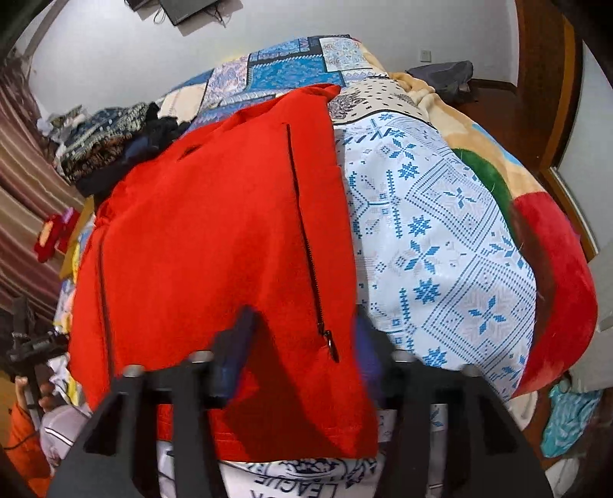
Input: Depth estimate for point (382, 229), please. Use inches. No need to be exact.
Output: 5 inches.
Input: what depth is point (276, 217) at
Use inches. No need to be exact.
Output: 5 inches.
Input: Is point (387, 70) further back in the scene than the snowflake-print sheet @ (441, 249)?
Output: Yep.
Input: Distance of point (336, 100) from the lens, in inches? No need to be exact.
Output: 10 inches.
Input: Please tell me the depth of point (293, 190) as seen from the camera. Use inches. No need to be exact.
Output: 5 inches.
